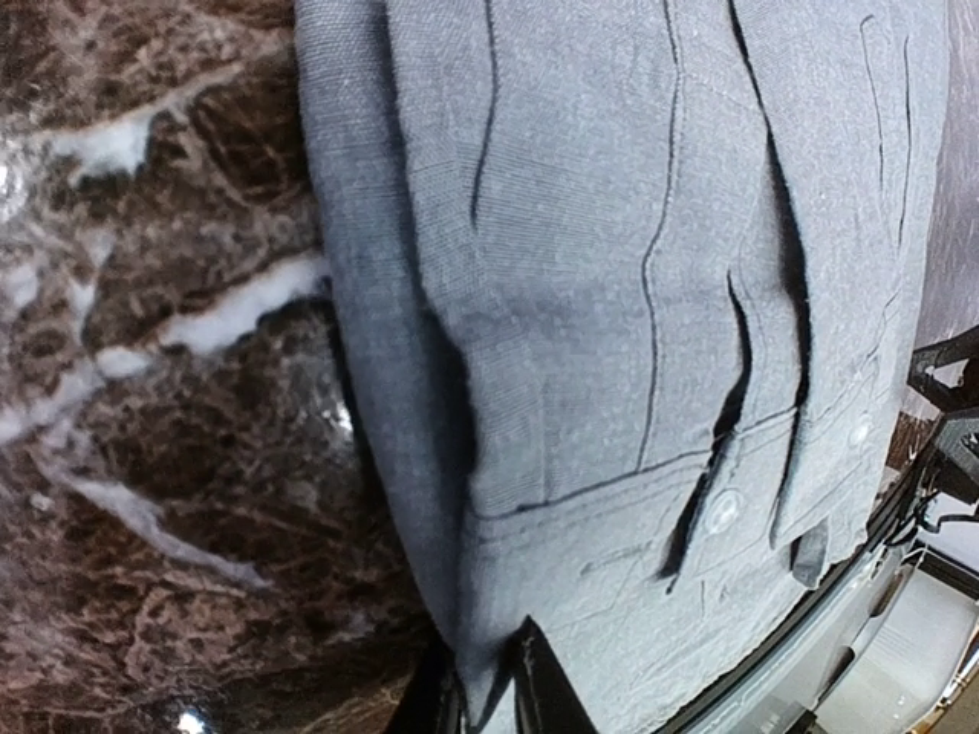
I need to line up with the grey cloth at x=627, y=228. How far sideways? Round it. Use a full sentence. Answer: For the fingers to line up with the grey cloth at x=627, y=228, the hand should shift 2 centimeters right.
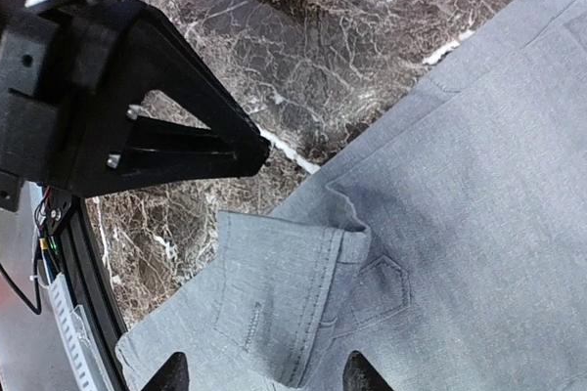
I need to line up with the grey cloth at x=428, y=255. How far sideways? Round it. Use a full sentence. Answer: For the fingers to line up with the grey cloth at x=428, y=255, the hand should shift 8 centimeters right.
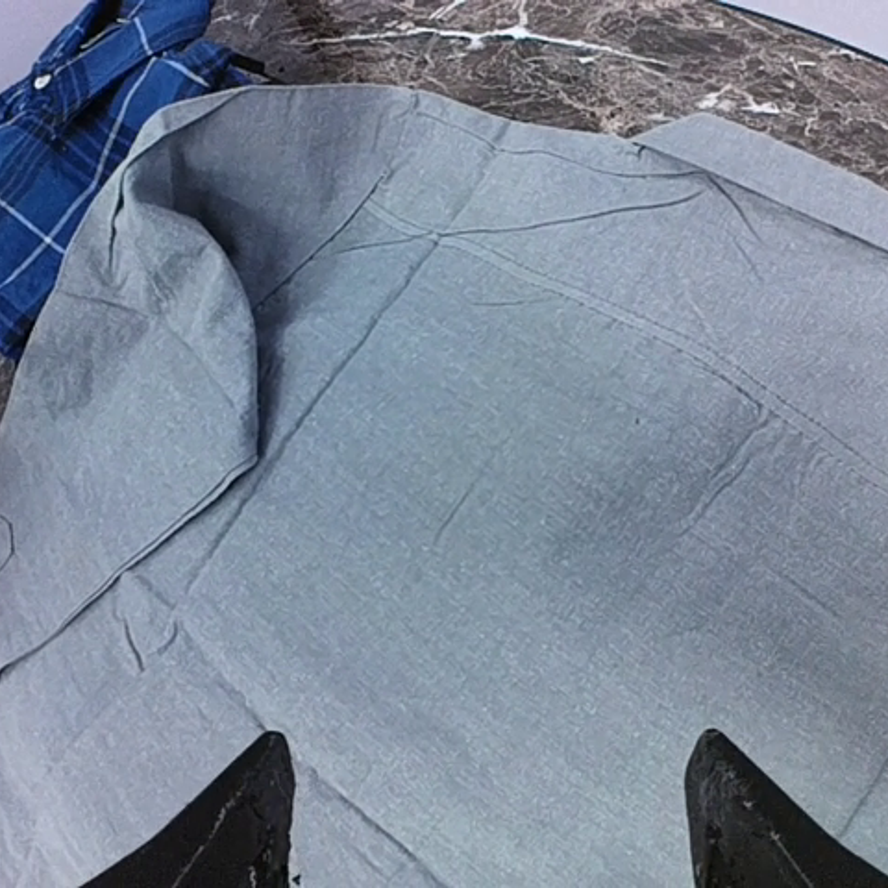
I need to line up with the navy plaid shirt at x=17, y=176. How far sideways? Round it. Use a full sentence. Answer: For the fingers to line up with the navy plaid shirt at x=17, y=176, the hand should shift 28 centimeters left.
